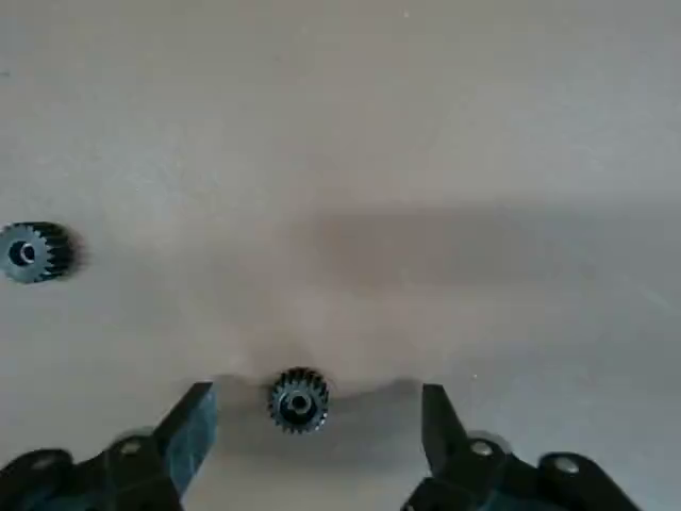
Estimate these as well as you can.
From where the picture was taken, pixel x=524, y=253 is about 152 millimeters away.
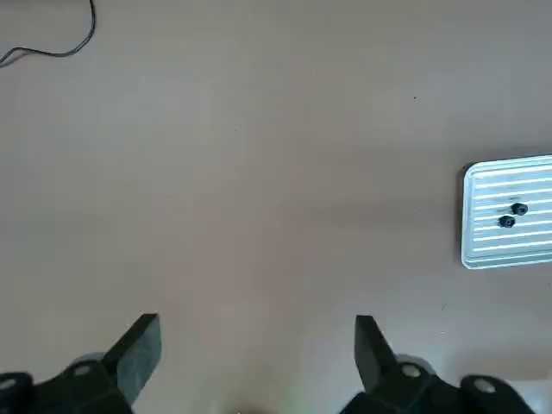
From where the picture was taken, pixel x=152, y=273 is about 618 millimeters away.
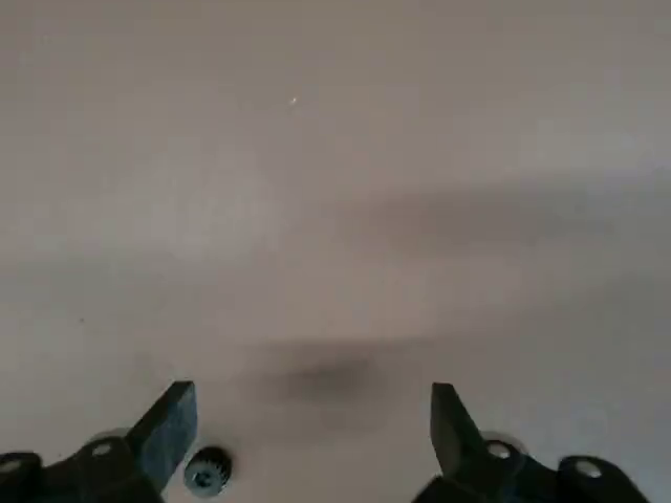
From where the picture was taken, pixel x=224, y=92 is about 197 millimeters away.
